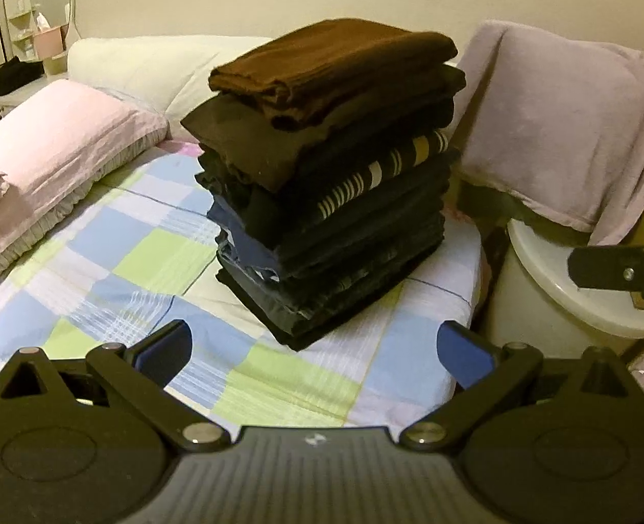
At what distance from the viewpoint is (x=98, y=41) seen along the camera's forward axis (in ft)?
3.490

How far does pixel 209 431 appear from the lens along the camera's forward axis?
0.064m

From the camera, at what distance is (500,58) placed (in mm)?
562

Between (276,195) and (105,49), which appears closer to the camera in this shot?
(276,195)

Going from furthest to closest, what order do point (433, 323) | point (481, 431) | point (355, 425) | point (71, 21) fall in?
1. point (71, 21)
2. point (433, 323)
3. point (355, 425)
4. point (481, 431)

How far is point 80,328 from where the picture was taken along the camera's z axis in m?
0.573

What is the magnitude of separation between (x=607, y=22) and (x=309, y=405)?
1.002m

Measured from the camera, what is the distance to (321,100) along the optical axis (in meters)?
0.349

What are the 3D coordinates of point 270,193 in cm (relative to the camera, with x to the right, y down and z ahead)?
(-5.2, -6.9, 37.5)

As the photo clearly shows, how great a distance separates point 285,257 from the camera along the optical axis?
0.442 m

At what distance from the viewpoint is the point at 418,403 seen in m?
0.487

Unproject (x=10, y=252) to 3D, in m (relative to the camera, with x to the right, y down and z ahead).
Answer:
(-0.695, -0.004, 0.640)

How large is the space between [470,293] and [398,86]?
38.9 centimetres

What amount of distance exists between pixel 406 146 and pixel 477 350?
0.420 meters

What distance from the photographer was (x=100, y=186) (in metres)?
0.866

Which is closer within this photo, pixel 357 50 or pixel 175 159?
pixel 357 50

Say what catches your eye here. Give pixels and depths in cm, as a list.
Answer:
- pink blanket (573, 119): 53.8 cm
- white pillow (144, 68): 94.3 cm
- brown garment (338, 58): 34.7 cm
- checked sheet (129, 273): 67.0 cm

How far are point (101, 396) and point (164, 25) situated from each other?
1.337 m
